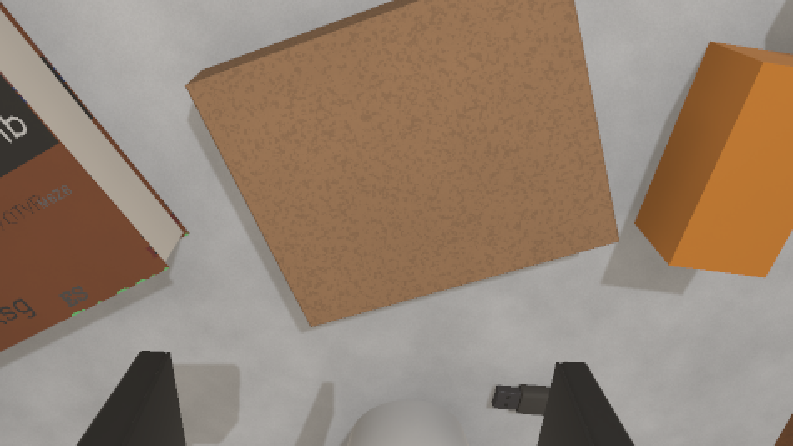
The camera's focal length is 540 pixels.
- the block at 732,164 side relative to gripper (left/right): right
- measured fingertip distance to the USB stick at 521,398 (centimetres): 21.2
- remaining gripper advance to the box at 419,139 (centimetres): 11.9
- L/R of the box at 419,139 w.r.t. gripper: right
